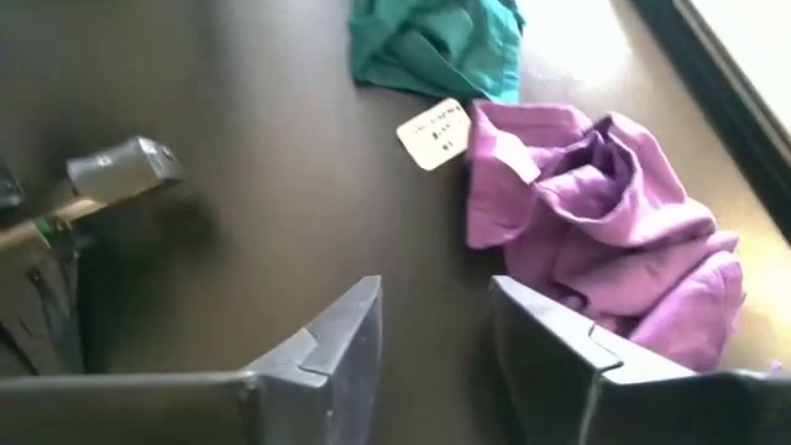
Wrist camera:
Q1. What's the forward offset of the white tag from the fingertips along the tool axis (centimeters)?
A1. 18.4

